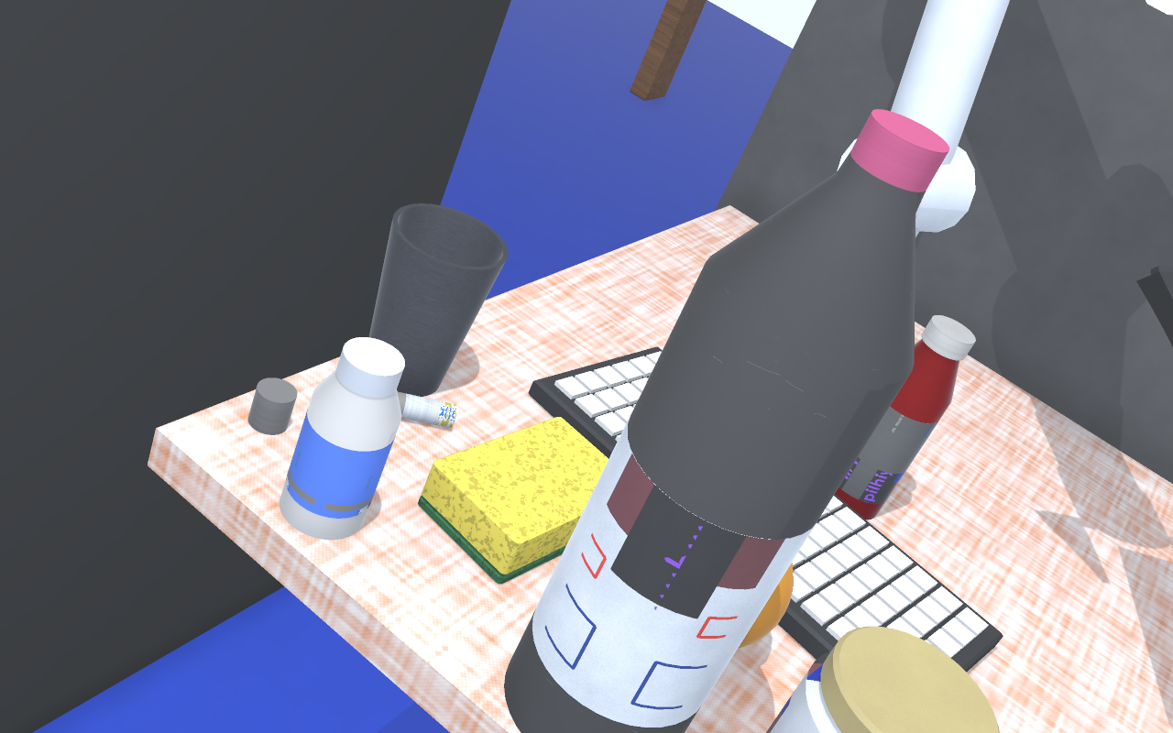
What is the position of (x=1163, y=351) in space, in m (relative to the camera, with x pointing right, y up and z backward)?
(0.481, 0.013, -1.001)

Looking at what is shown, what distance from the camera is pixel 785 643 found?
666 millimetres

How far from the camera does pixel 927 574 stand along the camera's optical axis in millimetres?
749

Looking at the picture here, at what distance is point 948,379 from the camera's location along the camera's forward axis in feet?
2.449

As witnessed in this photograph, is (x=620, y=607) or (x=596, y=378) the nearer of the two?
(x=620, y=607)

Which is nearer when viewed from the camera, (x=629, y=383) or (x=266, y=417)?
(x=266, y=417)

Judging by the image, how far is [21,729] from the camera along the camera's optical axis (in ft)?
4.322

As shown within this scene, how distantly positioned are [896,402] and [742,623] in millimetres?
297

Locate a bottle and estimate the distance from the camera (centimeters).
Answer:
(908, 417), 75.3 centimeters

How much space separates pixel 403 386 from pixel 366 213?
23.58 inches

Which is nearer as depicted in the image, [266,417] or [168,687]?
[266,417]

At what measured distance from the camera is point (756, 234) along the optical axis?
0.444 meters

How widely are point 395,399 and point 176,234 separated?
562mm

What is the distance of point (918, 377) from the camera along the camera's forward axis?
745 mm

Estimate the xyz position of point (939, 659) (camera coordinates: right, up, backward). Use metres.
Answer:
(0.152, -0.126, -0.515)

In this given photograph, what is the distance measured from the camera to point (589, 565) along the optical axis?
19.74 inches

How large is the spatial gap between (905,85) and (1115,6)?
224 millimetres

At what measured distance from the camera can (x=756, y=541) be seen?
0.465 meters
